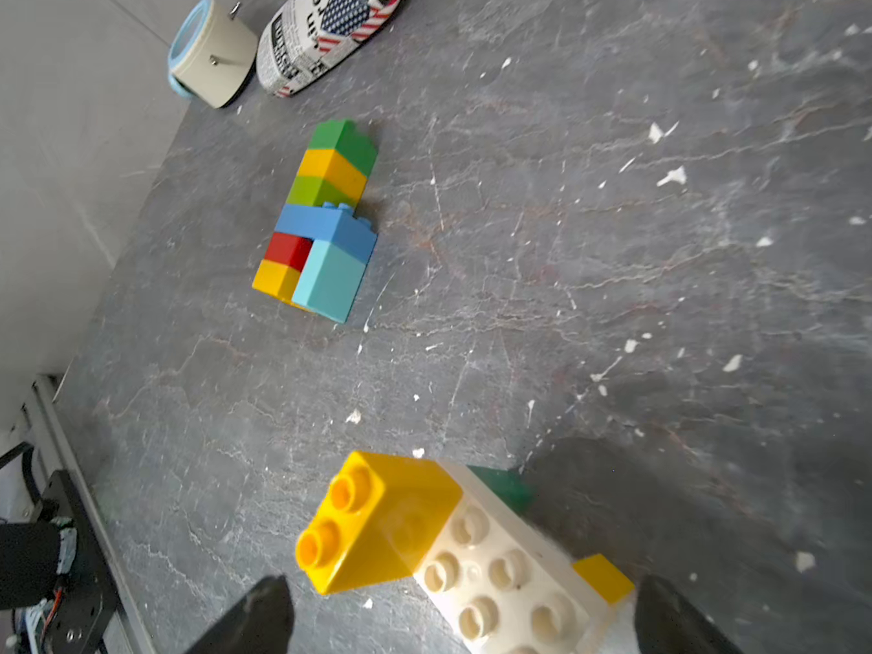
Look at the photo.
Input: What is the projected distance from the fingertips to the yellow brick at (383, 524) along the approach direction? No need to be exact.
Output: 2 cm
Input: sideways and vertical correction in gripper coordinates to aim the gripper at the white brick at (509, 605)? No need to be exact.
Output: right 1 cm, down 2 cm
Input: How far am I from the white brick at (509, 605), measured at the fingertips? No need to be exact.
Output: 3 cm
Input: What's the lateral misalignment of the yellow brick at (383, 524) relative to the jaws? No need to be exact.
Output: left 2 cm
